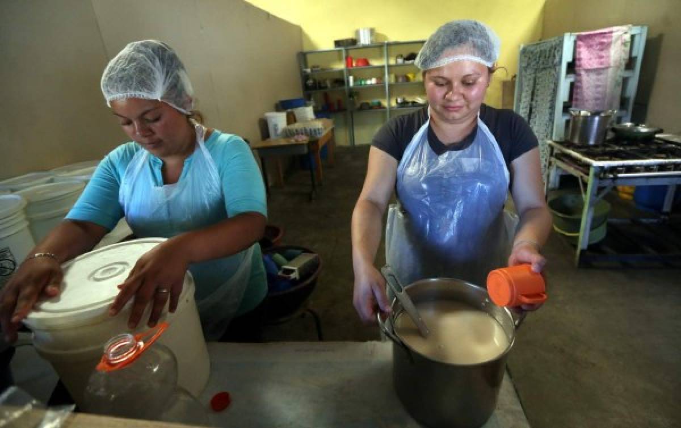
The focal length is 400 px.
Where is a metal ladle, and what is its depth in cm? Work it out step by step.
Location: (404, 299)
Edge pixels: (383, 267), (427, 336)
Span in pixels = sqrt((427 - 383)^2 + (336 - 267)^2) = 82 px
True span: about 16.9 cm
Depth = focal length * true span / span in pixels = 400 * 16.9 / 82 = 82.4 cm
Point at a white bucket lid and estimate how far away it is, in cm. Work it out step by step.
Location: (92, 285)
Edge pixels: (27, 325), (164, 239)
Span in pixels = sqrt((164 - 27)^2 + (325 - 239)^2) = 162 px
True span: about 29.3 cm
Depth = focal length * true span / span in pixels = 400 * 29.3 / 162 = 72.3 cm
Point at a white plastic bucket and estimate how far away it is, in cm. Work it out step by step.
Location: (93, 325)
Edge pixels: (36, 307), (202, 335)
Span in pixels = sqrt((202 - 36)^2 + (335 - 307)^2) = 168 px
True span: about 29.4 cm
Depth = focal length * true span / span in pixels = 400 * 29.4 / 168 = 70.0 cm
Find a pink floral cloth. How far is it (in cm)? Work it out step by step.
Location: (600, 67)
Edge pixels: (590, 110), (609, 28)
Span in pixels = sqrt((609 - 590)^2 + (110 - 28)^2) = 84 px
True span: about 75.0 cm
Depth = focal length * true span / span in pixels = 400 * 75.0 / 84 = 357.1 cm
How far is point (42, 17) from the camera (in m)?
1.765
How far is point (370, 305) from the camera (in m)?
0.862
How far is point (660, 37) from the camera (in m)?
3.364
